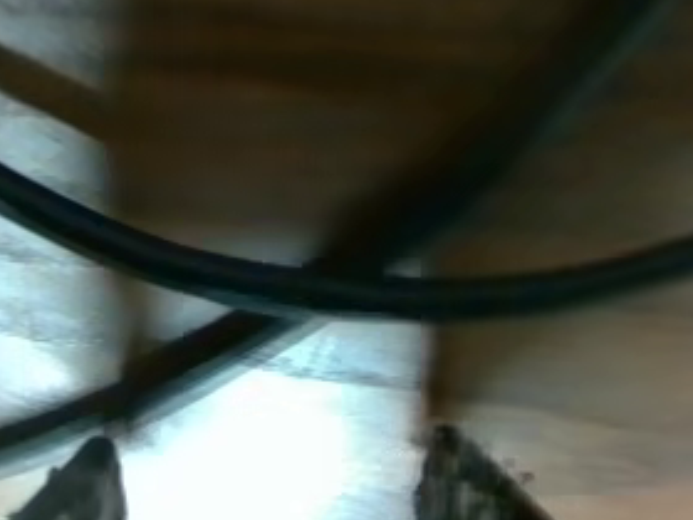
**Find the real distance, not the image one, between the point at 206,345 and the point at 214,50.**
3.6 cm.

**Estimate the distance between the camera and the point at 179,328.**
9.5 cm.

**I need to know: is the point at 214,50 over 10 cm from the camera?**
No.

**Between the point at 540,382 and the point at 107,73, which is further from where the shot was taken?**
The point at 540,382.

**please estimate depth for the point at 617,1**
8.1 cm.

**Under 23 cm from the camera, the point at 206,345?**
Yes.

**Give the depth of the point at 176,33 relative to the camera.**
7.9 cm.

